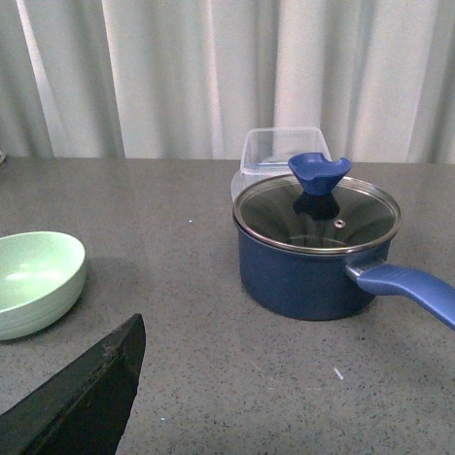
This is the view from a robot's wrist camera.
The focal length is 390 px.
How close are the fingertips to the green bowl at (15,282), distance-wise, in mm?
Distance from the claw tips to the green bowl at (15,282) is estimated at 411mm.

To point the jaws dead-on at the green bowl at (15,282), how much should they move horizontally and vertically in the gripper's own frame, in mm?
The alignment correction needed for the green bowl at (15,282) in gripper coordinates is 274mm to the left and 174mm down.

